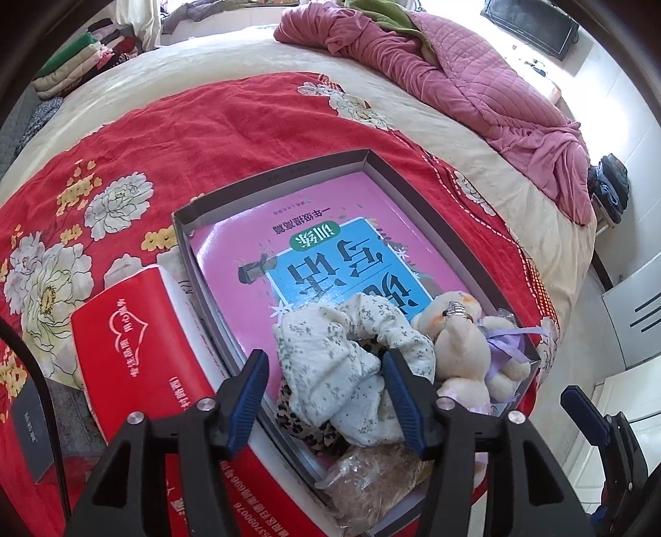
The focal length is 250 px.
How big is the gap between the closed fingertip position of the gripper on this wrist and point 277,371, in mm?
64

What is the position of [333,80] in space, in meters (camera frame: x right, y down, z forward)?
(0.012, -0.493, 0.449)

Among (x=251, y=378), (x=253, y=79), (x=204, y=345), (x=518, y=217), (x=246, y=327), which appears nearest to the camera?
(x=251, y=378)

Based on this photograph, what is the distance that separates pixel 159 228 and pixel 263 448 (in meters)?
0.23

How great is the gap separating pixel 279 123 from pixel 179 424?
36.4cm

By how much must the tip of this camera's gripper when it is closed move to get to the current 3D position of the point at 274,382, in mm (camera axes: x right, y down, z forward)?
(-39, 33, 41)

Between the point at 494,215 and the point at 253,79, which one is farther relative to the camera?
the point at 253,79

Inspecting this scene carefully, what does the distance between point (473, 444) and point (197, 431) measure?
0.269 feet

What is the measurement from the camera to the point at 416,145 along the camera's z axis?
0.35 m

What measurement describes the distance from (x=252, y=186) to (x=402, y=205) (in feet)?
0.53

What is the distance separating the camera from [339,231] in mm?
239

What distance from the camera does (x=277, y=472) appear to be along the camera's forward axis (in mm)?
90

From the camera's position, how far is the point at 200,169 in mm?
256

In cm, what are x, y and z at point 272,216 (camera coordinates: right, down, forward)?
(-5.3, -7.0, 23.1)

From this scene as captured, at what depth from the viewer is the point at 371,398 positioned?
10.6 centimetres

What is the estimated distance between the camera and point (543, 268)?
285 mm

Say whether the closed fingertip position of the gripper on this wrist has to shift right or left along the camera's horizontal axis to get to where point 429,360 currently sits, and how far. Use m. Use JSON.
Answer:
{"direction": "right", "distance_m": 0.050}

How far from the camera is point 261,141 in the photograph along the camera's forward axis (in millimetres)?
290

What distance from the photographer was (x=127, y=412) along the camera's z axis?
0.08 metres

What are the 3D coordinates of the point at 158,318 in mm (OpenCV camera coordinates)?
(-81, 14, 101)

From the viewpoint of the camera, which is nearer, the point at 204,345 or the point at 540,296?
the point at 204,345

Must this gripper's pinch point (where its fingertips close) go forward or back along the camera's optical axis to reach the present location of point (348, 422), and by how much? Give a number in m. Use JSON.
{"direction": "back", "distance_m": 0.026}

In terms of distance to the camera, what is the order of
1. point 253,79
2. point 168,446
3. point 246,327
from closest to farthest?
1. point 168,446
2. point 246,327
3. point 253,79

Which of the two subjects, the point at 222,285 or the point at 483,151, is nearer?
the point at 222,285

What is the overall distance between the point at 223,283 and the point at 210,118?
12.23 inches

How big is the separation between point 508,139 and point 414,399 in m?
0.66

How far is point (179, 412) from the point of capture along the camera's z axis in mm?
86
